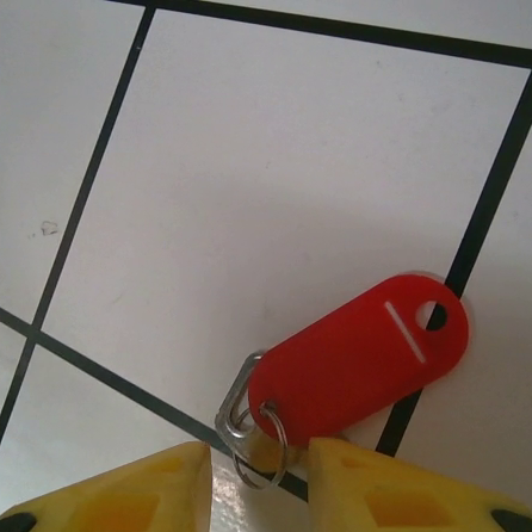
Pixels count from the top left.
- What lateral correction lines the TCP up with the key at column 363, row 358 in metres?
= right 0.021
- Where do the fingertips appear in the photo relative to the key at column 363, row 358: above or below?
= Below.
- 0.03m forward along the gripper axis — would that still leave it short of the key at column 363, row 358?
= No.
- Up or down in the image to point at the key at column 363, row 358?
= up
